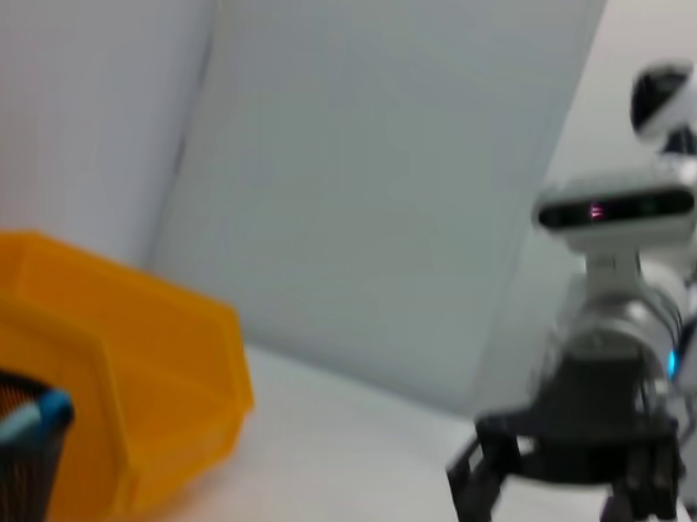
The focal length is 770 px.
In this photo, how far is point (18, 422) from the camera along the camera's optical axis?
0.300 meters

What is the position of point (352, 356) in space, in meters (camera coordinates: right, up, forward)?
(0.005, -0.106, 0.858)

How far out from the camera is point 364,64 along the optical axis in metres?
0.827

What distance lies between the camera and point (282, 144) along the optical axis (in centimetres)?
85.4

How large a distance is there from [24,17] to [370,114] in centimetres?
39.0

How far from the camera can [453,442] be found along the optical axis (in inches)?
28.77

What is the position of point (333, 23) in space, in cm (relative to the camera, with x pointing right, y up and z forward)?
(-1.6, 25.5, 83.0)

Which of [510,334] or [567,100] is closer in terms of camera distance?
[567,100]

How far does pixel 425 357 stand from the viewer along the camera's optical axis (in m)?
0.841

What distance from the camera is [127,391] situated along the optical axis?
1.746 feet

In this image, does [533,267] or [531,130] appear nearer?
[531,130]

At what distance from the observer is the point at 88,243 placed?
0.729m

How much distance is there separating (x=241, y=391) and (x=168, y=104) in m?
0.406

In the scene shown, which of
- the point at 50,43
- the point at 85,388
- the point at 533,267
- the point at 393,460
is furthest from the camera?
the point at 533,267

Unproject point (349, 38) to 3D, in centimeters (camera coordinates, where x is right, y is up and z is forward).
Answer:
(0.1, 23.8, 82.8)

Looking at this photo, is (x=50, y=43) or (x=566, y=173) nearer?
(x=50, y=43)

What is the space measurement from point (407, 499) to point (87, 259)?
0.966 ft

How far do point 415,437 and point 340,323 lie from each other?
0.182m

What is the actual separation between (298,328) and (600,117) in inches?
81.05

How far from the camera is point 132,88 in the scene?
71.6cm

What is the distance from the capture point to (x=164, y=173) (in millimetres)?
857

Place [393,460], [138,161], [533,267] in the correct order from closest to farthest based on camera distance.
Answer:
1. [393,460]
2. [138,161]
3. [533,267]

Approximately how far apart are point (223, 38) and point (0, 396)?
0.593 metres
